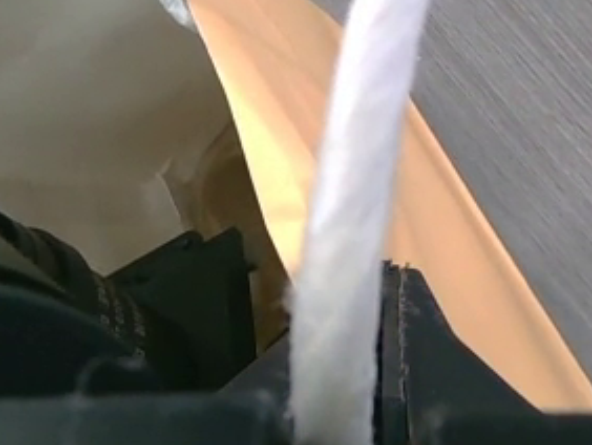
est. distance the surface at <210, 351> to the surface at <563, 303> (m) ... 0.25
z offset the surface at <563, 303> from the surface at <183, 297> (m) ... 0.19
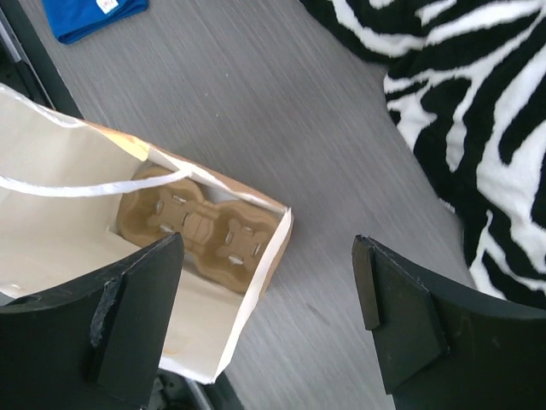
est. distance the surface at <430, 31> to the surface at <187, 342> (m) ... 0.37
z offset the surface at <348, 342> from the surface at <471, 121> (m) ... 0.09
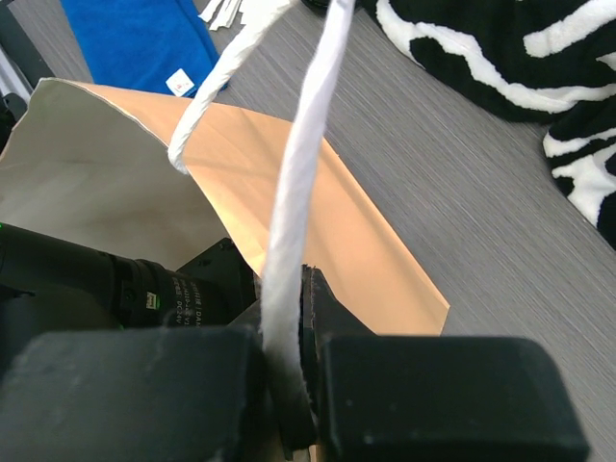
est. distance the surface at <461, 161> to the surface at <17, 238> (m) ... 0.40
